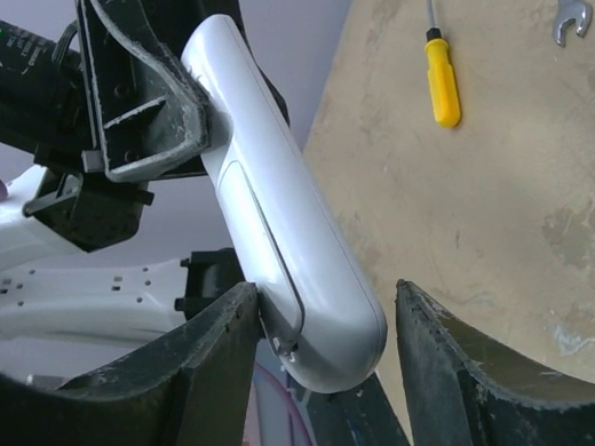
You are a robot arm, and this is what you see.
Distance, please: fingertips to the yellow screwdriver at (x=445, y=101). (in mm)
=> About 262 millimetres from the yellow screwdriver at (x=445, y=101).
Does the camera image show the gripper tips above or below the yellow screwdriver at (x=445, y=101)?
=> The gripper tips appear below the yellow screwdriver at (x=445, y=101) in the camera image.
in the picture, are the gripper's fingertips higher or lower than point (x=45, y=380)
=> The gripper's fingertips are higher in the picture.
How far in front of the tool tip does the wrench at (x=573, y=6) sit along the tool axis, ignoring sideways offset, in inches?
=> About 8 inches, forward only.
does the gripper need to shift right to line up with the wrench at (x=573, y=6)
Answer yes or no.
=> yes
